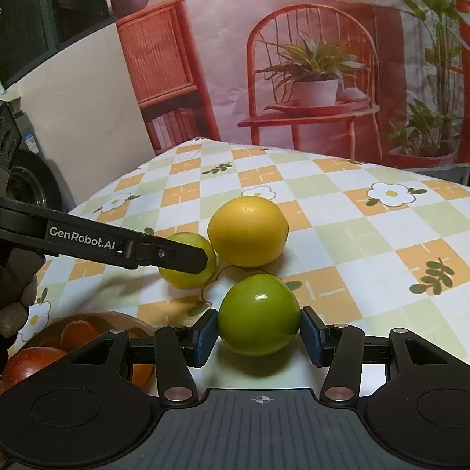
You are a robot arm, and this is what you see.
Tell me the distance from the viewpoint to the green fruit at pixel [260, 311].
The green fruit at pixel [260, 311] has a depth from the camera of 124 mm.
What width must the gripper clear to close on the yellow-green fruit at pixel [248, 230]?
Measured across, the yellow-green fruit at pixel [248, 230] comes to 58 mm.
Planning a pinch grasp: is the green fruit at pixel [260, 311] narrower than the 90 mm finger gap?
Yes
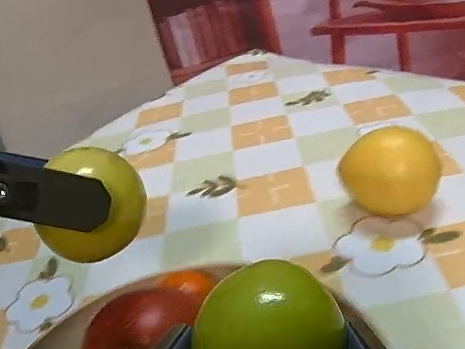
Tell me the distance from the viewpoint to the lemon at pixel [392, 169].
The lemon at pixel [392, 169] has a depth from the camera of 294 mm.
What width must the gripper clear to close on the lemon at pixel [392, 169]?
Measured across, the lemon at pixel [392, 169] comes to 60 mm.
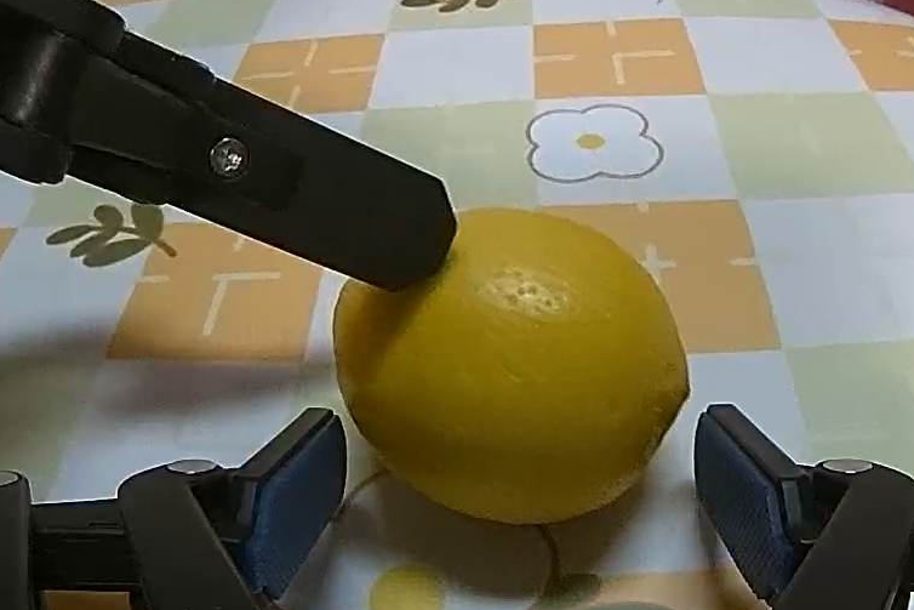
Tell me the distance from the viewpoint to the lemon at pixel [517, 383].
The lemon at pixel [517, 383] has a depth from the camera of 121 mm.
